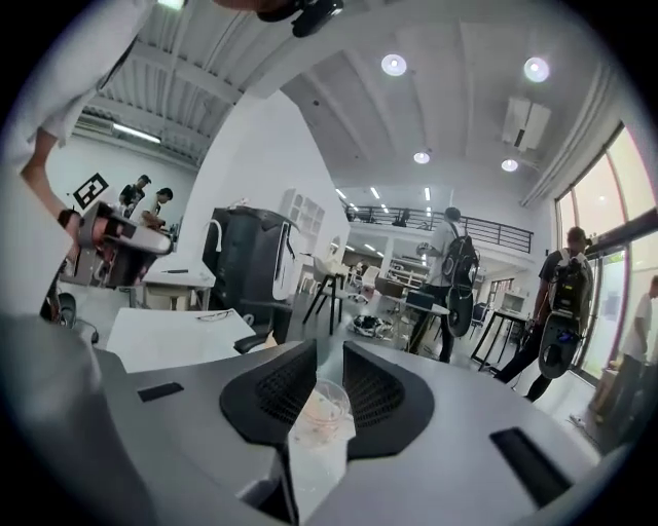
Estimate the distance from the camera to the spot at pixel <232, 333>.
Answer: 42 cm.
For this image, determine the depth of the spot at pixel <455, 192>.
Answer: 505 cm.
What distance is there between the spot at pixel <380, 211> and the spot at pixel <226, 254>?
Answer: 656 cm.
